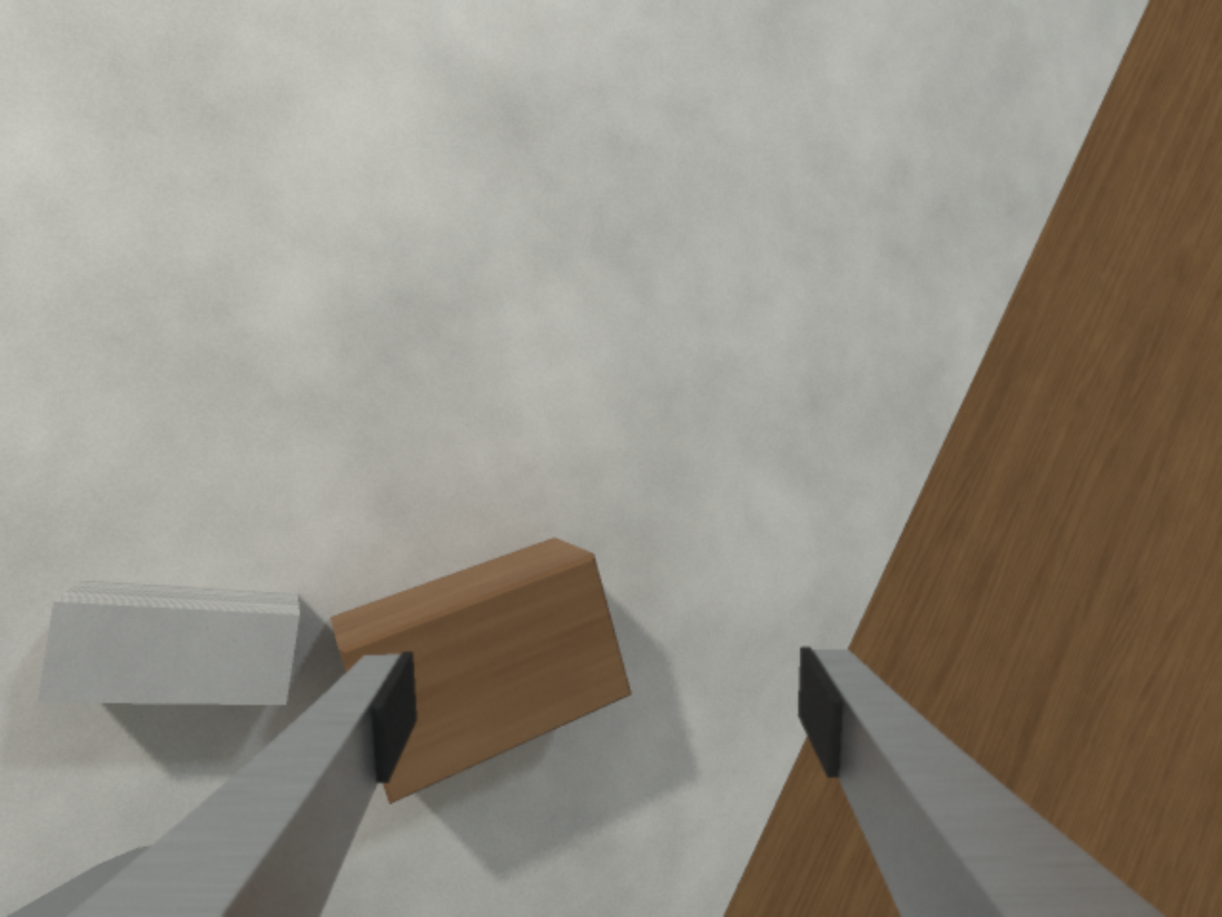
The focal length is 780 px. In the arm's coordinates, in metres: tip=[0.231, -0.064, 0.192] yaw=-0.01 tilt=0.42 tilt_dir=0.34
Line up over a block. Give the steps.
Block: at (493, 656)
Where the gripper would land: (451, 558)
Offset right in the picture ≈ 0.004 m
Offset up in the picture ≈ -0.022 m
Picture right, in the arm's axes = (cos(yaw), sin(yaw)) = (cos(-0.01), sin(-0.01)) = (1.000, -0.010)
Picture up, in the arm's axes = (-sin(yaw), cos(yaw)) = (0.010, 1.000)
Move = offset right × picture right + offset up × picture up = 0.004 × (1.000, -0.010) + (-0.022) × (0.010, 1.000) = (0.004, -0.022) m
Target = tip + move = (0.231, -0.064) + (0.004, -0.022) = (0.235, -0.086) m
Distance to move = √(0.004² + (-0.022)²) = 0.022 m
Lined up before moving (within 0.02 m)? 0.022 ≥ 0.02, so no
